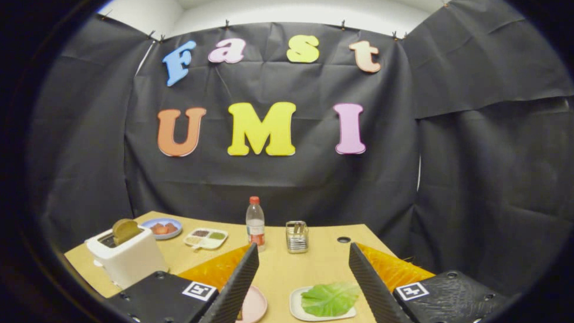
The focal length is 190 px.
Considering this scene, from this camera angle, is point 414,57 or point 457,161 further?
point 414,57

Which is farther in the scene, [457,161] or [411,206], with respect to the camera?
[411,206]

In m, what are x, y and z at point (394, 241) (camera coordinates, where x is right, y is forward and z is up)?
(0.633, 0.910, -0.561)

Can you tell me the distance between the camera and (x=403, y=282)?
67mm

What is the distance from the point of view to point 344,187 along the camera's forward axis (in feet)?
3.199

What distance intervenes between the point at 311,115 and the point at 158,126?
0.923 meters

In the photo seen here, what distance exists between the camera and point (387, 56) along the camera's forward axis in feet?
2.972

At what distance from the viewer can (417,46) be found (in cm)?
73.9

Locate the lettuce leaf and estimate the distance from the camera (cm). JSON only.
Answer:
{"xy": [330, 298], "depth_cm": 32.4}

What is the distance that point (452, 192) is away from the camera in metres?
0.611

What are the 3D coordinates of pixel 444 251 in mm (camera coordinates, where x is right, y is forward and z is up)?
(750, 569, -521)

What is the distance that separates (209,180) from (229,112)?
0.430 metres

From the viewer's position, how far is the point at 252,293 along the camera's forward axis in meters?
0.336

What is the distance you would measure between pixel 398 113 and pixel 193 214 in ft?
4.375

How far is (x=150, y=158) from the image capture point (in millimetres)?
921

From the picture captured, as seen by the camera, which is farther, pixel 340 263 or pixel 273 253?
pixel 273 253

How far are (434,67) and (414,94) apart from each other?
246 mm

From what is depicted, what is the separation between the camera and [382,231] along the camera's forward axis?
0.939 meters
